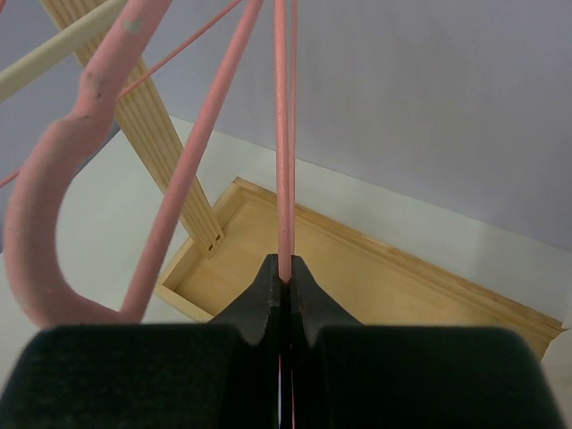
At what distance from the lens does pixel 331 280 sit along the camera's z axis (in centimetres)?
55.8

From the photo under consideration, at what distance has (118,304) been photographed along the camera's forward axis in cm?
56.2

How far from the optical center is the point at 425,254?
1.894 ft

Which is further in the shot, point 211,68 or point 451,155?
point 211,68

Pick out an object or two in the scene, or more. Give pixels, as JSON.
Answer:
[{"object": "pink hanger", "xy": [282, 134]}]

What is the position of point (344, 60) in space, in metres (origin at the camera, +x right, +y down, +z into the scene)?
(0.073, -0.211, 0.465)

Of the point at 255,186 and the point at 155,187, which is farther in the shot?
the point at 155,187

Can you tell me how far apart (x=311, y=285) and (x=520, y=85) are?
41.2 cm

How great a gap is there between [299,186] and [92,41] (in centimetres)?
44.4

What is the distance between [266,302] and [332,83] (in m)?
0.47

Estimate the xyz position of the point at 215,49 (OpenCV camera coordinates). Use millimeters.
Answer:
(-118, -269, 555)

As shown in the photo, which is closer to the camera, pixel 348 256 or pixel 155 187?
pixel 348 256

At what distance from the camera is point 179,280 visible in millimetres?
555

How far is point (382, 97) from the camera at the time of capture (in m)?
0.49

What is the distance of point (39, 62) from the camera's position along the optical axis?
20.7cm

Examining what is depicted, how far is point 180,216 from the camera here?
46.8 cm

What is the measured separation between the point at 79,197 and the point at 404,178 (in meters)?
0.61

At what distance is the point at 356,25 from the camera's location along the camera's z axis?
1.373 feet
